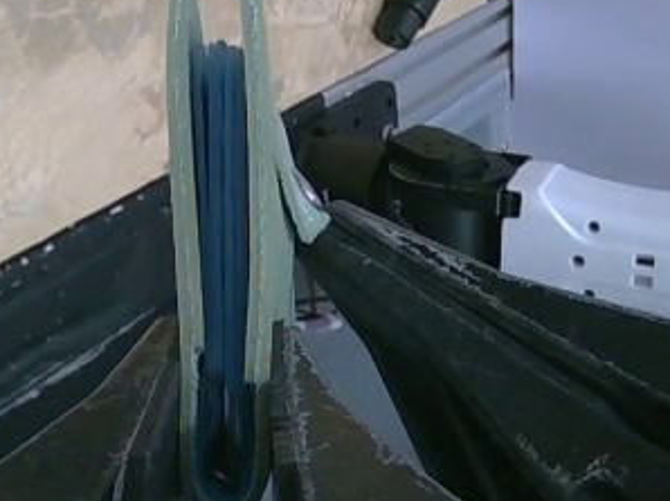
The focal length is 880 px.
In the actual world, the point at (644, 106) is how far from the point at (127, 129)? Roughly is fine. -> 46 centimeters.
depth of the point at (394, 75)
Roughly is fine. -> 61 centimeters.
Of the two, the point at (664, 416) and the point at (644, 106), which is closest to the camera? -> The point at (664, 416).
